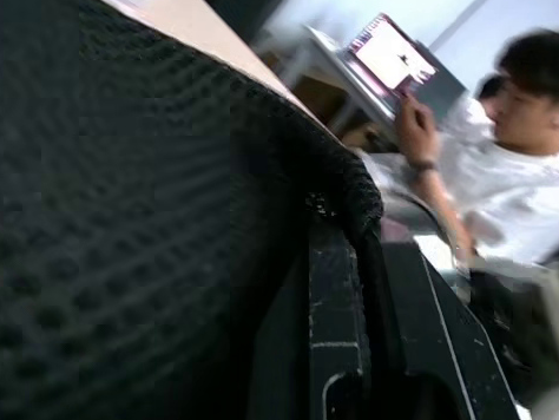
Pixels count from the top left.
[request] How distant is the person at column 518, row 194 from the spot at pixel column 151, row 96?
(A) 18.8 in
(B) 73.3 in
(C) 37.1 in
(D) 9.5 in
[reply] C
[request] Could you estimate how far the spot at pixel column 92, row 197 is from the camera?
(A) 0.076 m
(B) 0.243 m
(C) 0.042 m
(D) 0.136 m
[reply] A
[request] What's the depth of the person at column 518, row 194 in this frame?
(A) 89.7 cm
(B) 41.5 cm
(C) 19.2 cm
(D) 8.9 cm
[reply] A
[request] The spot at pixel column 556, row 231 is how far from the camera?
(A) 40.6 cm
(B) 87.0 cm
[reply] B
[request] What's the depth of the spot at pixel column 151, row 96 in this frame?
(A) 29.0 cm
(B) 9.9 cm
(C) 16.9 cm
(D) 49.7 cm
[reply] B
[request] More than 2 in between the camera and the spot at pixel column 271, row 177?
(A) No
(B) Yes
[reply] B
